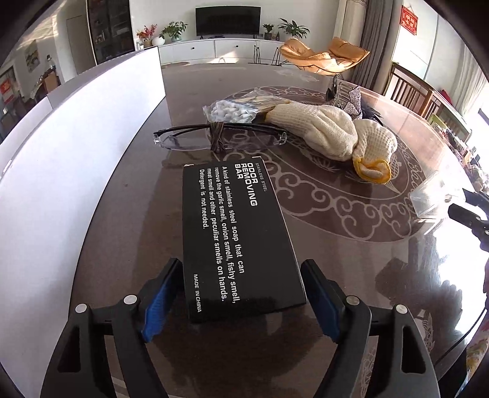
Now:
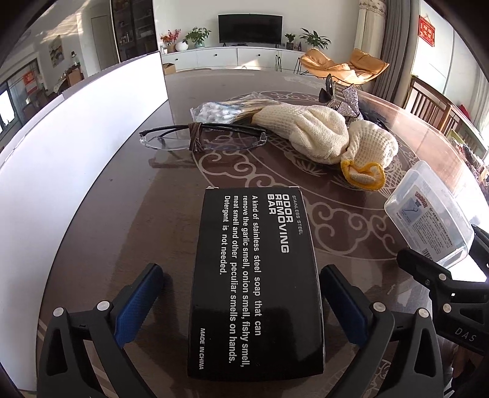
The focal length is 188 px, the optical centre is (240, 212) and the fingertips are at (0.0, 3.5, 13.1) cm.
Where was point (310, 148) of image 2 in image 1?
[328, 147]
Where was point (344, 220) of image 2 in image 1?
[361, 210]
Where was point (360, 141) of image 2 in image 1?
[367, 139]
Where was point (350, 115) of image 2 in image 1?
[353, 113]
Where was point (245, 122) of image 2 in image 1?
[260, 120]
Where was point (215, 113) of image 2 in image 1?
[232, 112]
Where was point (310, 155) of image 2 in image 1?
[326, 153]
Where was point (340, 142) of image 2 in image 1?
[352, 141]
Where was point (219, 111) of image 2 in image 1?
[237, 109]
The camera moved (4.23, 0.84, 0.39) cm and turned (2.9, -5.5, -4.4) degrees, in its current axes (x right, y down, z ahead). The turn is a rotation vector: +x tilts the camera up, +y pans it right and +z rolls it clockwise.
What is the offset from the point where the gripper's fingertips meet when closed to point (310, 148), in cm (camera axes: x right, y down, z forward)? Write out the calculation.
Match in image 1: (328, 147)
Lens distortion: too large to triangulate
Estimated depth ≈ 15.0 cm
Right of the camera ≈ 6.2 cm
Down from the camera ≈ -5.5 cm
From the fingertips = (right, down, depth) - fingertips = (6.2, -5.5, 15.0) - (0.0, 3.5, 13.1) = (6.2, -9.0, 1.9) cm
Between the fingers? no
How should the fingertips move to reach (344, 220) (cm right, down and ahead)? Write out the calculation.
Match in image 1: (361, 210)
Lens distortion: too large to triangulate
Estimated depth ≈ 13.1 cm
Right of the camera ≈ 8.2 cm
Down from the camera ≈ 0.7 cm
From the fingertips = (right, down, depth) - fingertips = (8.2, 0.7, 13.1) - (0.0, 3.5, 13.1) = (8.2, -2.8, 0.0) cm
Between the fingers? no
